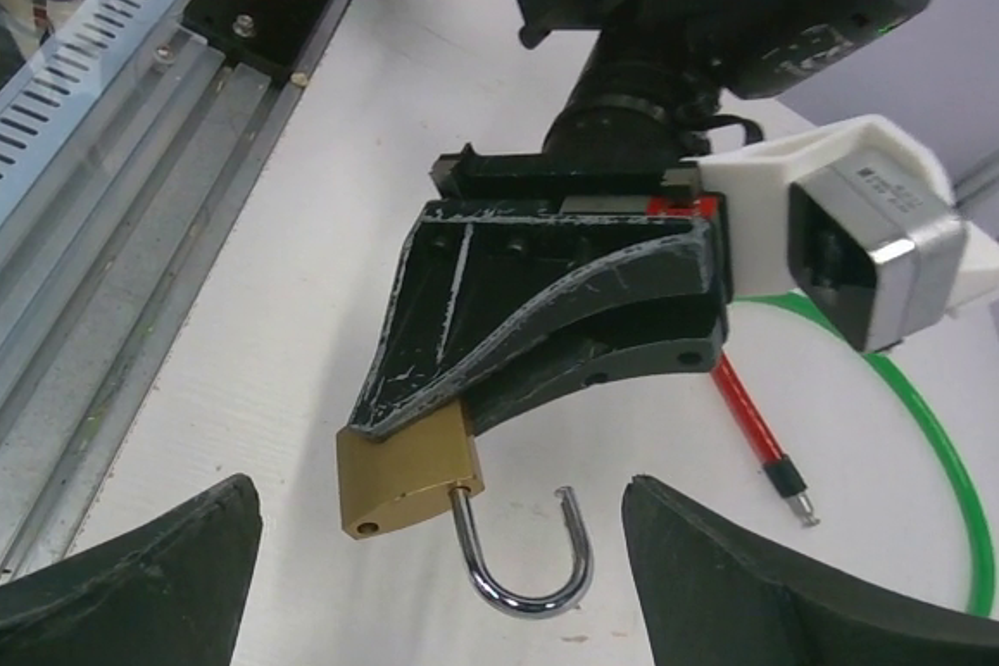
Range to the small rectangular brass padlock near (399, 478)?
=> 8in
Determine whether the gripper is lined up with the small rectangular brass padlock near (399, 478) to a tolerance of 0.9in. (Y/N)
=> N
